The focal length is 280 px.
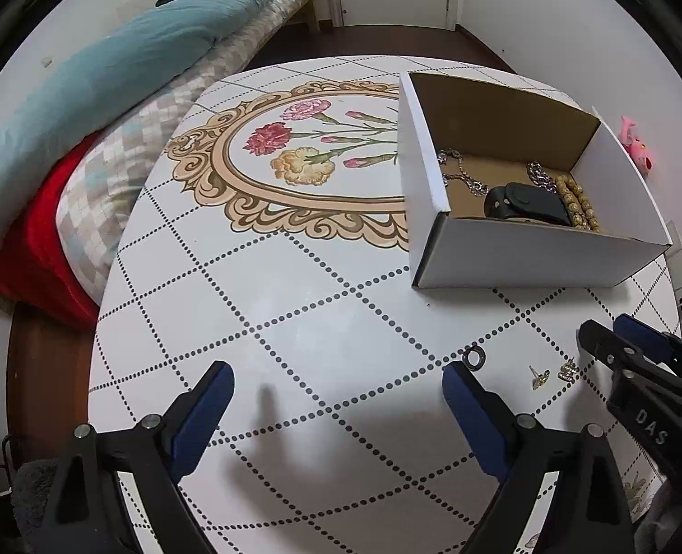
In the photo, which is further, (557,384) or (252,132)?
(252,132)

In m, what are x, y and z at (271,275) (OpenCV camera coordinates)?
(-0.043, -0.001, 0.165)

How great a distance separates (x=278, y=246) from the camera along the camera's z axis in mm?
173

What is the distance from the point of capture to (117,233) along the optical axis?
22.7 cm

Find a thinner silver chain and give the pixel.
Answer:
(464,174)

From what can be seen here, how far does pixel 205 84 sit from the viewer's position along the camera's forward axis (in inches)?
13.08

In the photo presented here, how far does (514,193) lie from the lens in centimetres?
10.8

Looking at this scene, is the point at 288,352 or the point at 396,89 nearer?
the point at 288,352

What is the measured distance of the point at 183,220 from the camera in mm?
192

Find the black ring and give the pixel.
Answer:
[475, 357]

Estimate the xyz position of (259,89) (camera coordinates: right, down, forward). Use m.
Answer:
(-0.096, -0.226, 0.267)

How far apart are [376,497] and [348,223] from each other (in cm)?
16.3

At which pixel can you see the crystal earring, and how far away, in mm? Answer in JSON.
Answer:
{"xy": [568, 370], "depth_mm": 122}

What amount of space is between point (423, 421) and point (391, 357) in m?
0.039

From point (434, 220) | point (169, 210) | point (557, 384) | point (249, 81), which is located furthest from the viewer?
point (249, 81)

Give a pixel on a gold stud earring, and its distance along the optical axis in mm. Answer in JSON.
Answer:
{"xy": [539, 377], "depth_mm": 124}

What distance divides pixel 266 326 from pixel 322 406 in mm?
55

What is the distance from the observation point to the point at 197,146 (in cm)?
23.2

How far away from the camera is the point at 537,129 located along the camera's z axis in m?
0.151

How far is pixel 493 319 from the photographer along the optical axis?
5.58 inches

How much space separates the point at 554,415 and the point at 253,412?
7.00 inches
